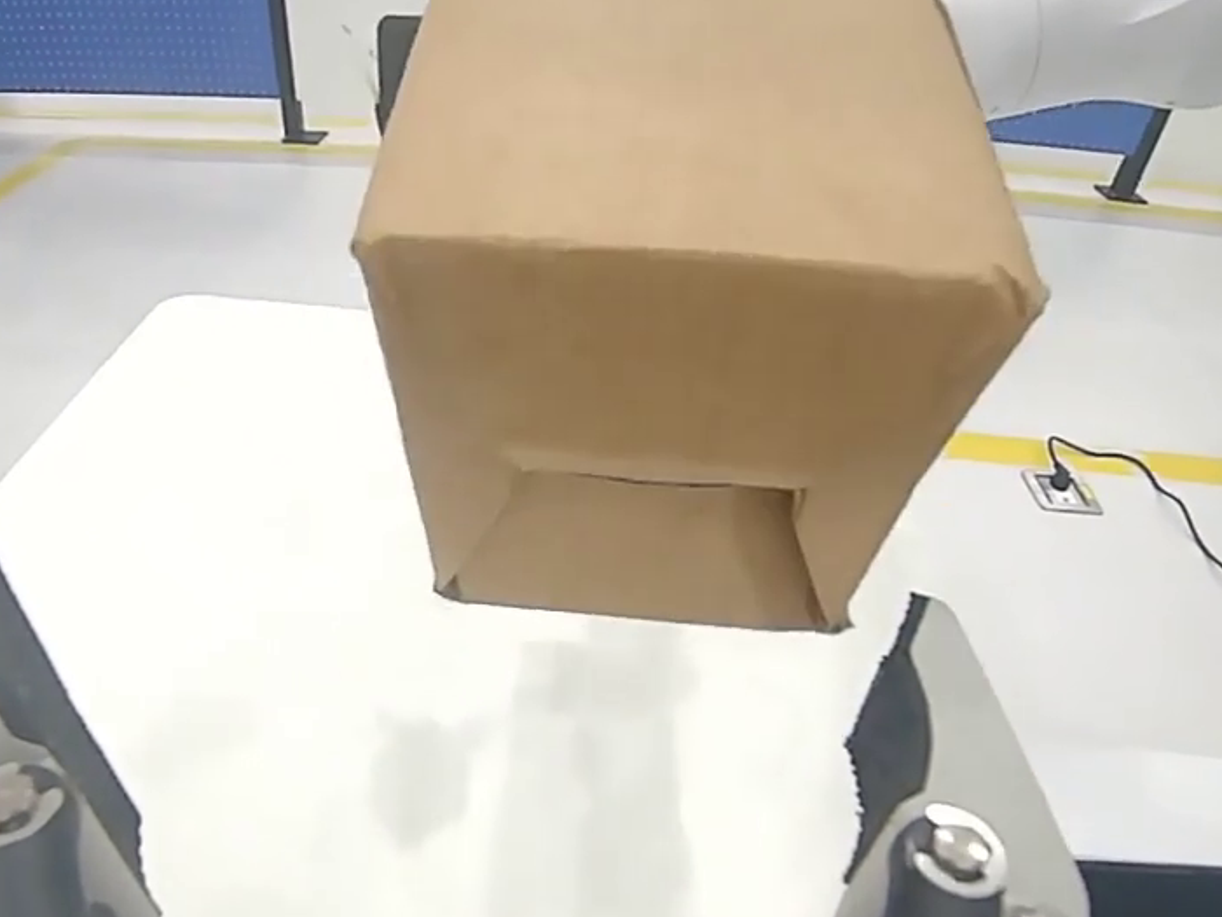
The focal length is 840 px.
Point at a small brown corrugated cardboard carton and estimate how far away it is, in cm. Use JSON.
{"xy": [695, 257], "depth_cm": 9.8}
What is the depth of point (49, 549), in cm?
48.9
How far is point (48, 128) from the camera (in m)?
3.107
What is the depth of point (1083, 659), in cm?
128.0
